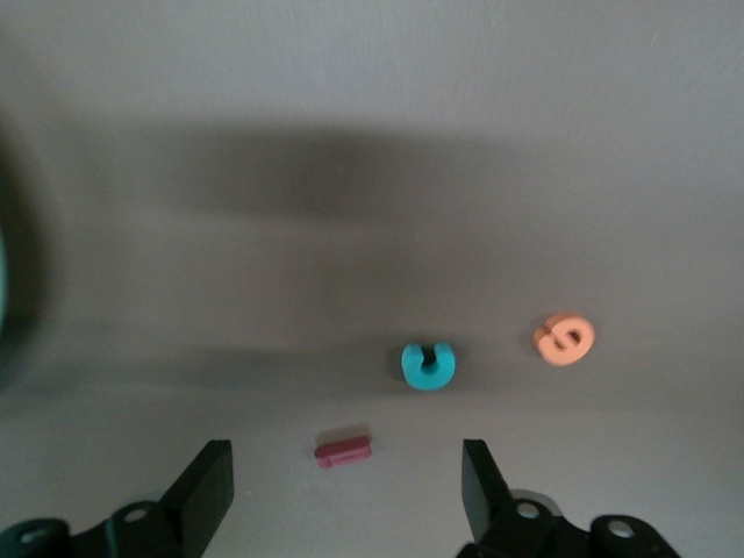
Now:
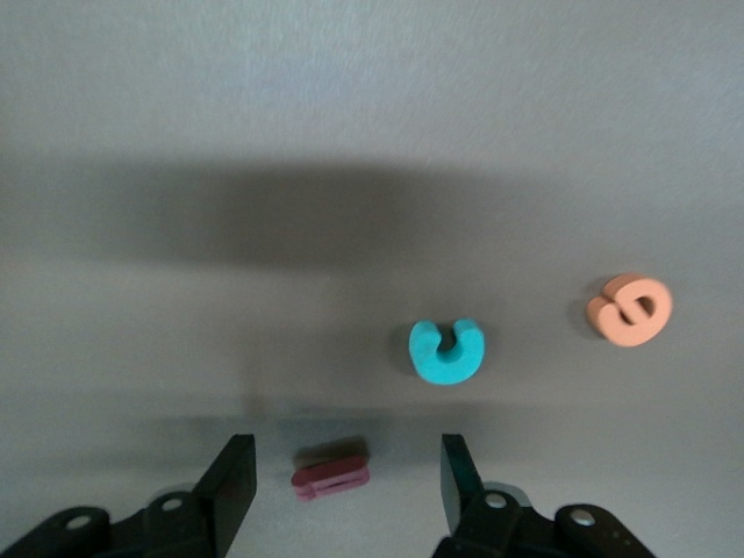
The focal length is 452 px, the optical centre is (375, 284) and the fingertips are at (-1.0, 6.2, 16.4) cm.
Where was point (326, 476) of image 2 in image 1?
[339, 451]
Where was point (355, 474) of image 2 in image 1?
[360, 450]
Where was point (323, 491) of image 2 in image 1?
[337, 462]
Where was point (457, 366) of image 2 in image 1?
[435, 378]
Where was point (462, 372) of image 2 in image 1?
[439, 382]
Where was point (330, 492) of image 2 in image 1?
[342, 463]
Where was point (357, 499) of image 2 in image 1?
[362, 468]
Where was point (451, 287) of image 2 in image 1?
[432, 320]
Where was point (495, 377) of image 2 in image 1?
[464, 385]
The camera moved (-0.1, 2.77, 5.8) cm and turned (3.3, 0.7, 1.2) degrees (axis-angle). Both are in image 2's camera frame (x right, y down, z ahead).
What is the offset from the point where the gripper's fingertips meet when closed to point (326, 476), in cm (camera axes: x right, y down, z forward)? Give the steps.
Match in image 1: (339, 451)
Lens distortion: small, but there's too little parallax to triangulate reliably
Depth by eye ≈ 16.3 cm
Right of the camera = (x - centre x) * depth / focal length = (326 - 375) * 16.3 / 452 = -1.8 cm
Down from the camera = (y - centre y) * depth / focal length = (476 - 284) * 16.3 / 452 = 6.9 cm
From the fingertips = (right, down, depth) - fingertips = (-1.8, 6.9, 16.3) - (-1.0, 6.2, 16.4) = (-0.8, 0.7, -0.1) cm
Between the fingers? yes
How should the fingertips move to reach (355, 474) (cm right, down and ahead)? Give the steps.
Match in image 1: (360, 450)
Lens distortion: small
Corrected for the turn = (360, 450) rotated by (-3.3, -0.7, -1.2) degrees = (358, 481)
Shift in y = 481 - 474 = 7 px, too small to triangulate
Depth by eye ≈ 16.4 cm
Right of the camera = (x - centre x) * depth / focal length = (355 - 375) * 16.4 / 452 = -0.7 cm
Down from the camera = (y - centre y) * depth / focal length = (474 - 284) * 16.4 / 452 = 6.9 cm
From the fingertips = (right, down, depth) - fingertips = (-0.7, 6.9, 16.4) - (-1.0, 6.2, 16.4) = (0.3, 0.7, 0.0) cm
Between the fingers? yes
